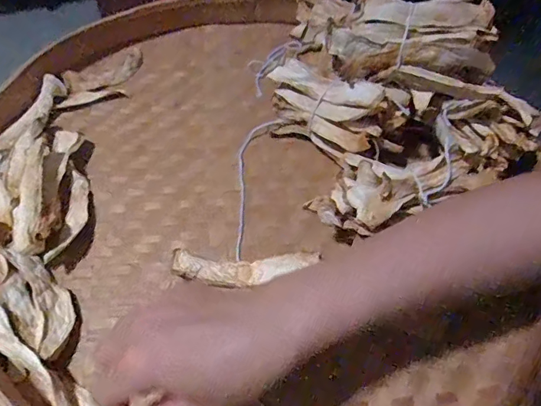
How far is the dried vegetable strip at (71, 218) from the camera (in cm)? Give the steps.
Opposite edges: (78, 171), (46, 264)
Actual size: about 9.2 cm
Size in pixels = sqrt((78 - 46)^2 + (264 - 171)^2) = 98 px
Focal length: about 440 px
Distance from the camera = focal length * actual size / size in pixels = 440 * 9.2 / 98 = 41.3 cm
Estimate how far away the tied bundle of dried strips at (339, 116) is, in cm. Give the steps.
Opposite edges: (266, 76), (408, 117)
Actual size: about 14.8 cm
Size in pixels = sqrt((408 - 266)^2 + (117 - 76)^2) = 148 px
Distance from the camera = focal length * actual size / size in pixels = 440 * 14.8 / 148 = 44.0 cm
